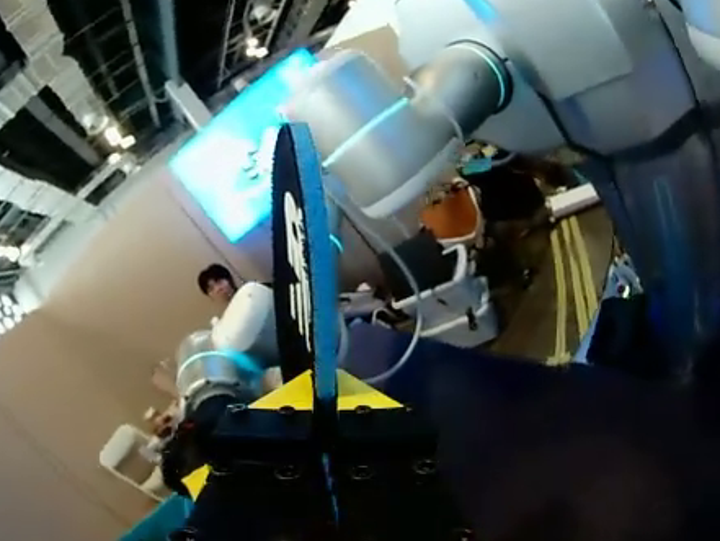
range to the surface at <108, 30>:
3.47 meters
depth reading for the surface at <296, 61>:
1.60 meters
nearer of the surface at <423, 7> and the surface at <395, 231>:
the surface at <423, 7>
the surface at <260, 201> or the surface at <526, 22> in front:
the surface at <526, 22>
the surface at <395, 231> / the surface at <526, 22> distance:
1.92 meters
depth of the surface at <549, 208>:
2.23 meters
